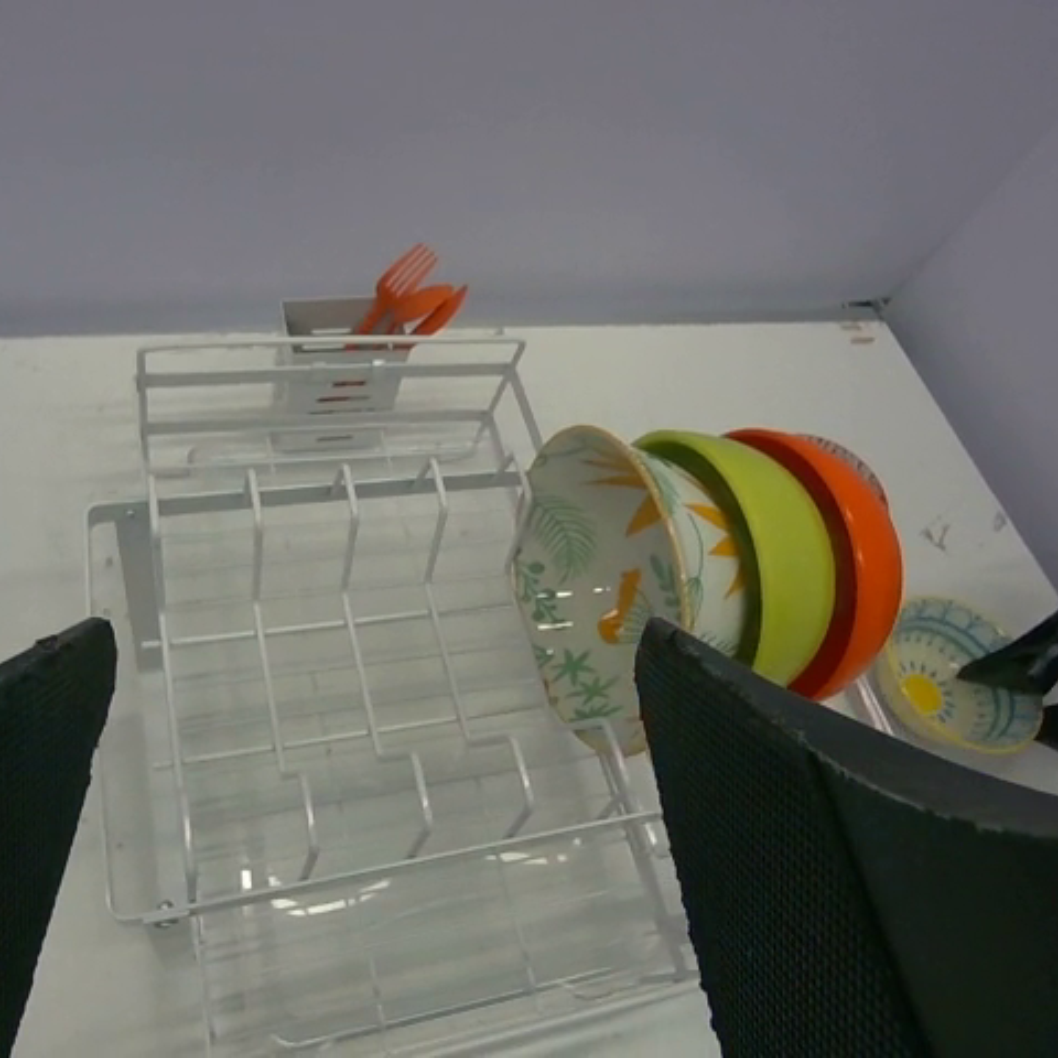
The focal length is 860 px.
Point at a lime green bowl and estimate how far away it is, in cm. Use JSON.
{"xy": [779, 530], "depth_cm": 28.0}
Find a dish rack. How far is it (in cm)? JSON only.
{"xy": [406, 869], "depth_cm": 29.9}
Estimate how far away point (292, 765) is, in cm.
53.6
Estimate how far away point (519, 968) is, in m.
0.50
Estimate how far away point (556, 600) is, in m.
0.36
